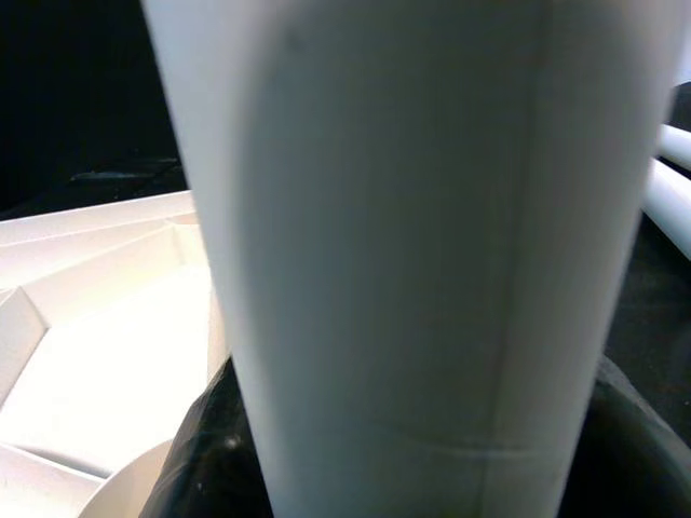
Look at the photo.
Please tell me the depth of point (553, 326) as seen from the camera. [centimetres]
6.2 cm or so.
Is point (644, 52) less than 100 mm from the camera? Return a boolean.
True
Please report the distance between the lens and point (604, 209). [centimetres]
It's about 7.7 cm away.
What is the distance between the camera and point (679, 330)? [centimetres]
Looks like 23.4 cm.
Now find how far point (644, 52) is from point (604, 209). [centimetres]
Somewhere around 2.6 cm.
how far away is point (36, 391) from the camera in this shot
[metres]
0.207 m from the camera.
